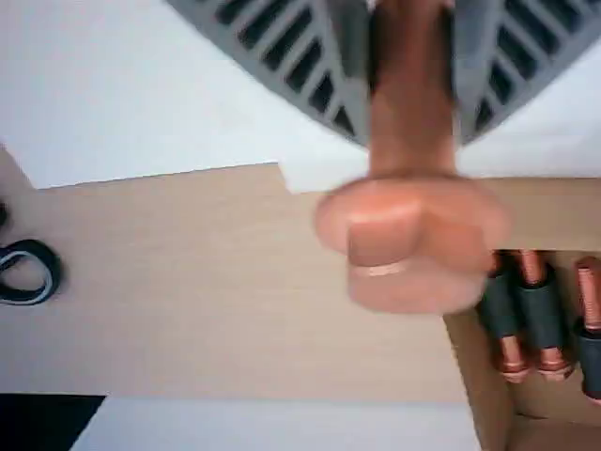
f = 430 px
Prompt: dist pixel (284,412) to pixel (102,291) in mm? No need to be exact. Just the number.
Response: 191

Prompt: dist pixel (25,186) to pixel (68,330) in mm? No need to be exact. Just the number.
Response: 131

Prompt: dist pixel (167,349) to pixel (452,103) in mm? No need to be exact. Just the number.
Response: 349

Prompt: Depth of pixel (68,330) from the viewer in mm? No need to be exact. Just the number.
Response: 383

Prompt: what depth is pixel (284,412) at
I need it in mm. No need to be exact. Just the number.
Response: 385

Prompt: Depth to pixel (102,291), please. I need it in mm. No need to be exact. Just the number.
Response: 368

Prompt: At what distance from the camera does pixel (167,349) appear in mm? No need to be exact. Just the number.
Response: 377

